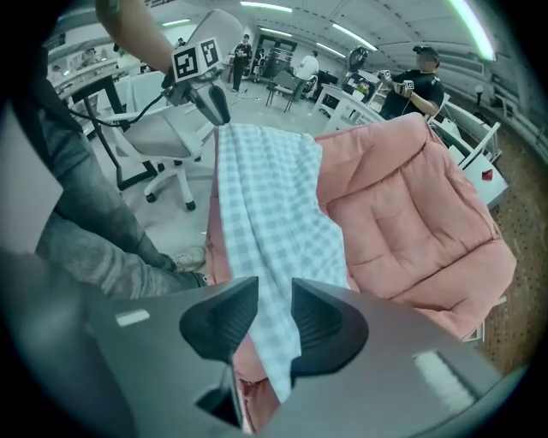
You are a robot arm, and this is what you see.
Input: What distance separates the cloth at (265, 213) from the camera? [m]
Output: Estimated at 0.181 metres.
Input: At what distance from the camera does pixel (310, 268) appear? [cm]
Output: Looks like 16.8 centimetres.
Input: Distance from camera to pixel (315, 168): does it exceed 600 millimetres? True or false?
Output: false
